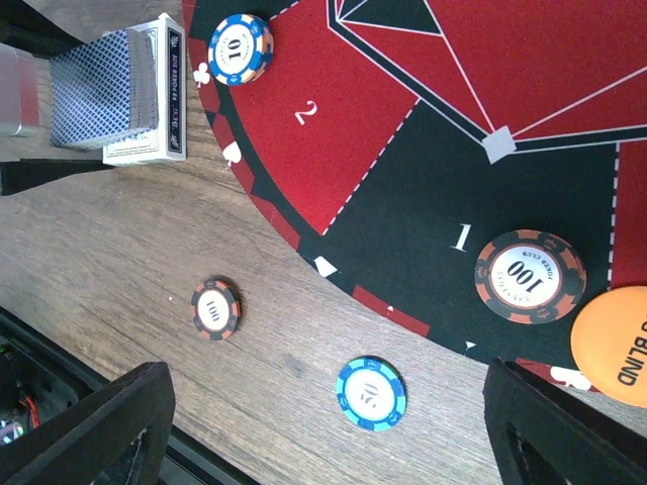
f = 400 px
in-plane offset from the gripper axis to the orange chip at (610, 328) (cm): 11.6 to the right, 2.9 down
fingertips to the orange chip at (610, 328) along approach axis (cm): 6.0
